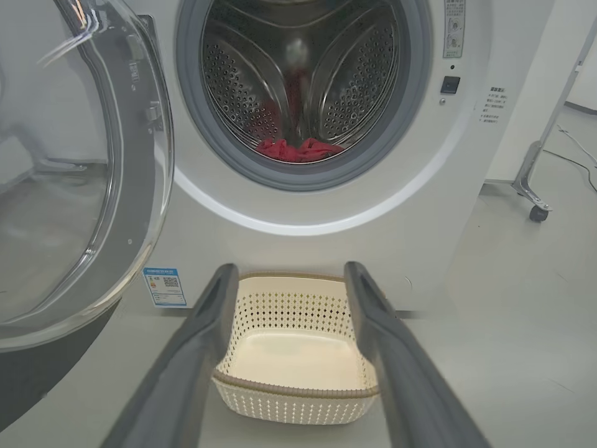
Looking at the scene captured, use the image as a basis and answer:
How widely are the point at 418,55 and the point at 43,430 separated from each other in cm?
69.5

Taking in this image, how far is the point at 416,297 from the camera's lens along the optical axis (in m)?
0.606

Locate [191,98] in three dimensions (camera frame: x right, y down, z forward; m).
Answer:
(-0.138, -0.162, 0.391)

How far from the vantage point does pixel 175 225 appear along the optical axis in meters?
0.484

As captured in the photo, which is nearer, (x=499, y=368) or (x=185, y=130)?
(x=185, y=130)

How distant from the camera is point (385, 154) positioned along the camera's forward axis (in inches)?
17.57

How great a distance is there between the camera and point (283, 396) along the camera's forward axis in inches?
14.35

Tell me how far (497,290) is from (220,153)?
2.535 feet

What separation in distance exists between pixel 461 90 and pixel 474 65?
0.031 m

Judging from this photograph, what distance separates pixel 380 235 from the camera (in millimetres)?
501

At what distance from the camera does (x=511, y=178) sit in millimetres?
1118

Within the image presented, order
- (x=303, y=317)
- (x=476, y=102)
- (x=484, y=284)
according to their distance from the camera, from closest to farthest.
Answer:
(x=476, y=102) < (x=303, y=317) < (x=484, y=284)

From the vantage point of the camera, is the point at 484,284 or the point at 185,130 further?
the point at 484,284

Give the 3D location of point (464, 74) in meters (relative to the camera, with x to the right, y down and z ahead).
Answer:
(0.214, -0.191, 0.399)

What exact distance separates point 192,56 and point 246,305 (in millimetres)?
397

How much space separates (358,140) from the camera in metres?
0.466

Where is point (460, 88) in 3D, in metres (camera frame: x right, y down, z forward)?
(0.212, -0.177, 0.407)

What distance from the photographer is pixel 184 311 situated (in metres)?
0.579

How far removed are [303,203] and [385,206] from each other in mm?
126

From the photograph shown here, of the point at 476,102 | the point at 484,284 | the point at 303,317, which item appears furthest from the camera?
the point at 484,284

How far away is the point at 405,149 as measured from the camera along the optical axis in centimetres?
44.4

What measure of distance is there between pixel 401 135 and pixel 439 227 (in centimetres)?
16.5
